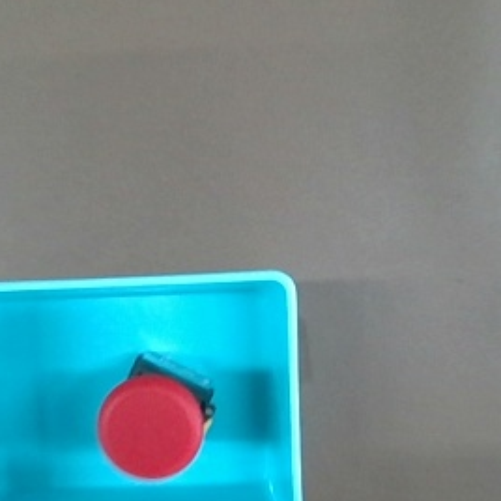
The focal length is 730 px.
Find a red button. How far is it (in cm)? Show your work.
Location: (148, 429)
Edge pixels: (107, 398), (200, 444)
Span in the image = sqrt((200 - 107)^2 + (444 - 398)^2) = 104 px
True span: about 3.8 cm
Depth = focal length * true span / span in the image = 730 * 3.8 / 104 = 26.7 cm
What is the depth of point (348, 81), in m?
0.320
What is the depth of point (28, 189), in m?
0.332
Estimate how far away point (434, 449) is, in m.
0.340
